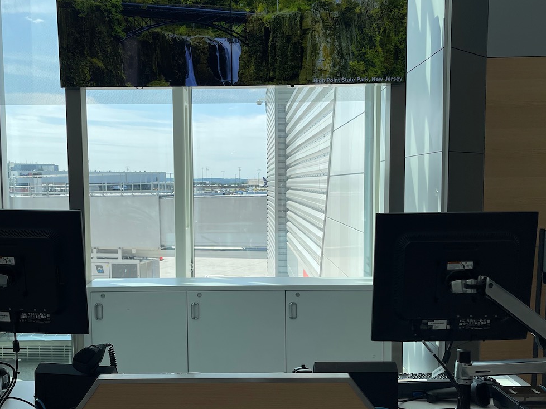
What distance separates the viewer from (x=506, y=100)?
3513 mm

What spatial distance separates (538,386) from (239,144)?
3199 millimetres

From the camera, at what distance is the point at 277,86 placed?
442cm

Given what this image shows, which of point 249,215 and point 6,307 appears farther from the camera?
point 249,215

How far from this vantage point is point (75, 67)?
3.44 m

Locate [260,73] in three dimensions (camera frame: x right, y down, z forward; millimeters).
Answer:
(-87, -859, 3596)

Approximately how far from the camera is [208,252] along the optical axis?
4.67 metres

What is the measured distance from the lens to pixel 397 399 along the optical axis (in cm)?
173

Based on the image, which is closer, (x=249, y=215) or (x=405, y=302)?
(x=405, y=302)

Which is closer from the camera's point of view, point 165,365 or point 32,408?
point 32,408

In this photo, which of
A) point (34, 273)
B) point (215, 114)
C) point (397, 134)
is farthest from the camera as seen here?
point (215, 114)

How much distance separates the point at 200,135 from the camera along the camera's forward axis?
4.55m

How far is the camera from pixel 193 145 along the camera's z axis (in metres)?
4.55

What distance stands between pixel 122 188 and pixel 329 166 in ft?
6.08

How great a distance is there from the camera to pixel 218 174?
182 inches

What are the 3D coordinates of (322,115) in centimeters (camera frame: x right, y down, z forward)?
(43, -79, 490)

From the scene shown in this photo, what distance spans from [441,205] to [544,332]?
1.80 meters

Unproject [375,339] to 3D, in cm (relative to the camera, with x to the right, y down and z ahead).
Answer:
(32, 43, 171)

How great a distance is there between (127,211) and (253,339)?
67.1 inches

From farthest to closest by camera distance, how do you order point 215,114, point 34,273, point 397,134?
1. point 215,114
2. point 397,134
3. point 34,273

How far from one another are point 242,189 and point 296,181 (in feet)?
1.62

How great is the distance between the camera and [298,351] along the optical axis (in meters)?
3.74

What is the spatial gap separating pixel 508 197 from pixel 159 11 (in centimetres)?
253
